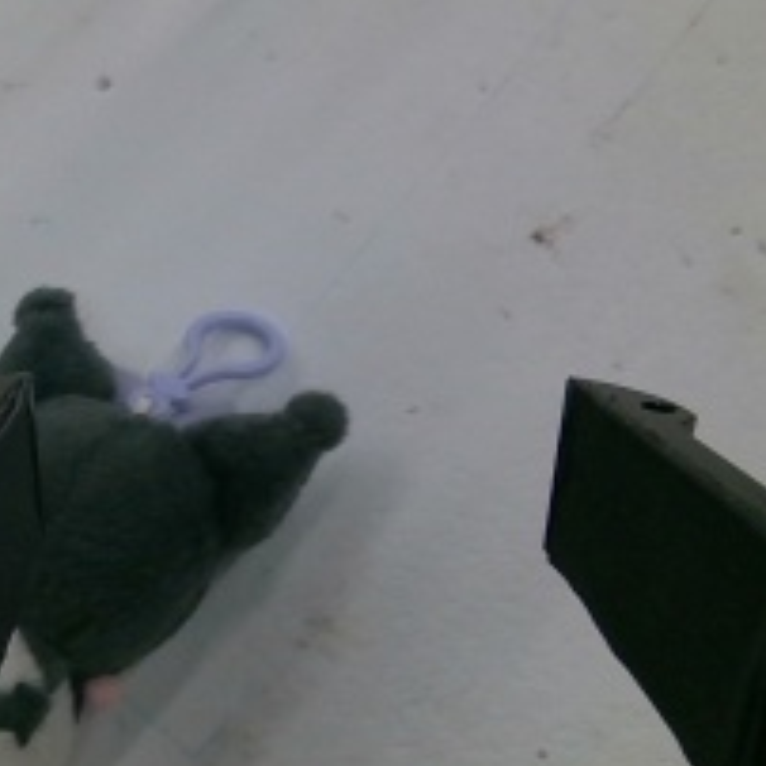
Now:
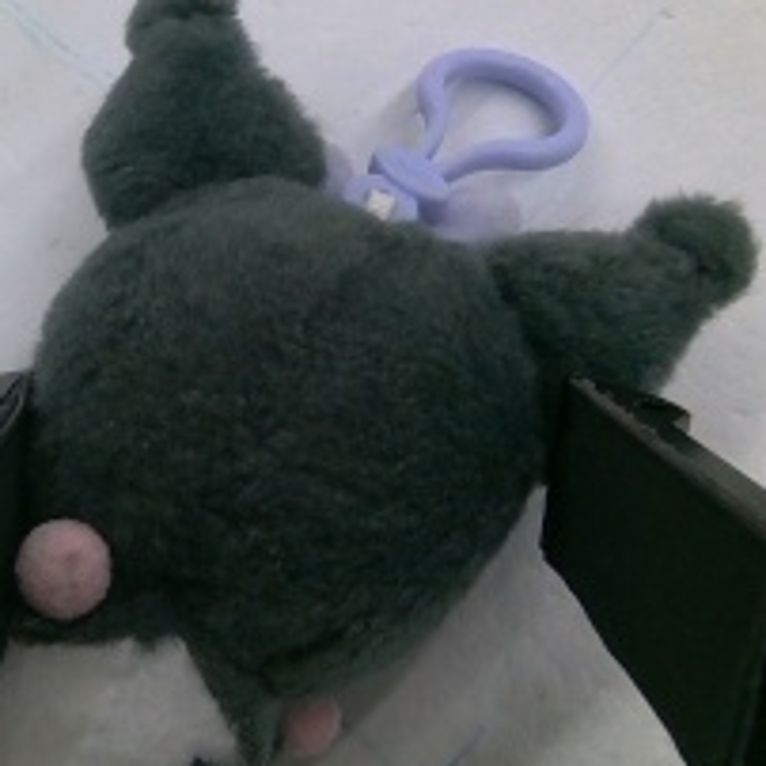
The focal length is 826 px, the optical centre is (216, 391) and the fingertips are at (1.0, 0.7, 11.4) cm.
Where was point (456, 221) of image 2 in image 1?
[192, 410]
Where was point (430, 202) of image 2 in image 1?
[178, 400]
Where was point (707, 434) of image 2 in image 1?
[355, 523]
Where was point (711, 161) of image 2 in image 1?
[359, 368]
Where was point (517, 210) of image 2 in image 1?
[232, 402]
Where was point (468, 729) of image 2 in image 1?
[221, 715]
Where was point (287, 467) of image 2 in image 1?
[61, 531]
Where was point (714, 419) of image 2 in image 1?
[361, 515]
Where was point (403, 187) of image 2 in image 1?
[162, 393]
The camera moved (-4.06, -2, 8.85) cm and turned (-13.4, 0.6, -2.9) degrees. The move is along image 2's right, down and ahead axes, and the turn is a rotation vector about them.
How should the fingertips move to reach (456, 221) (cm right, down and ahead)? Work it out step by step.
Same point in image 1: (192, 410)
Lens distortion: small
Without the rotation = (192, 410) rotated by (13.4, -0.6, 2.9) degrees = (187, 213)
Parallax in x = 187 - 456 = -269 px
Pixels from centre = 187 - 216 = -29 px
Depth = (focal length * move right - pixels from centre * move ahead) / parallax = (826 * (-4.06) - (-29) * 8.85) / (-269) = (-3353.56 - (-256.65)) / (-269) = -3096.91 / (-269) = 11.5 cm
Right of the camera = (x - centre x) * depth / focal length = (456 - 216) * 11.5 / 826 = 3.3 cm
Down from the camera = (y - centre y) * depth / focal length = (221 - 391) * 11.5 / 826 = -2.4 cm
Offset = (right, down, depth) - fingertips = (3.3, -2.4, 11.5) - (1.0, 0.7, 11.4) = (2.3, -3.1, 0.1) cm
Would the fingertips close on that exact spot? no
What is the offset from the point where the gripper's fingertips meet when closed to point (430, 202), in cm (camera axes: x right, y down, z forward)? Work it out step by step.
Same point in image 1: (178, 400)
Lens distortion: small
Without the rotation = (178, 400) rotated by (13.4, -0.6, 2.9) degrees = (173, 201)
Parallax in x = 173 - 430 = -257 px
Pixels from centre = 173 - 216 = -43 px
Depth = (focal length * move right - pixels from centre * move ahead) / parallax = (826 * (-4.06) - (-43) * 8.85) / (-257) = (-3353.56 - (-380.55)) / (-257) = -2973.01 / (-257) = 11.6 cm
Right of the camera = (x - centre x) * depth / focal length = (430 - 216) * 11.6 / 826 = 3.0 cm
Down from the camera = (y - centre y) * depth / focal length = (202 - 391) * 11.6 / 826 = -2.7 cm
Offset = (right, down, depth) - fingertips = (3.0, -2.7, 11.6) - (1.0, 0.7, 11.4) = (2.0, -3.4, 0.2) cm
Would the fingertips close on that exact spot? no
